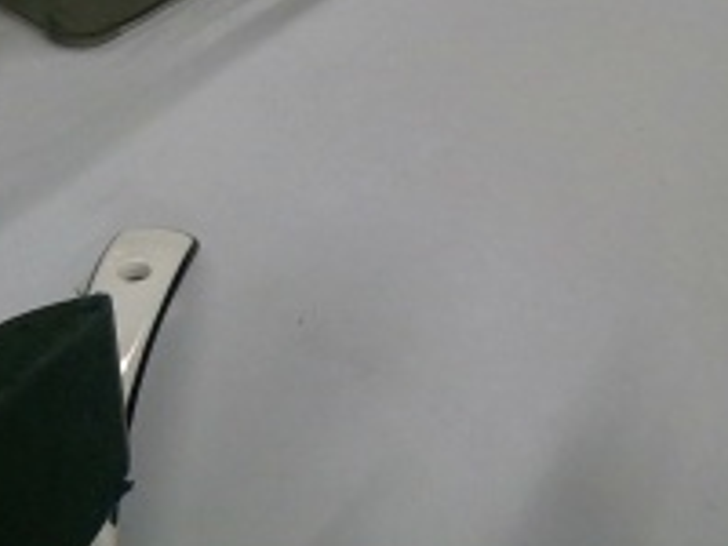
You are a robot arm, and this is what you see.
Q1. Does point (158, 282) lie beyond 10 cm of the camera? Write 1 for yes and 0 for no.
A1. 1

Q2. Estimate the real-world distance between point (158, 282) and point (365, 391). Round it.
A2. 5 cm

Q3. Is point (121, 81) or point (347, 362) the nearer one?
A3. Point (347, 362)

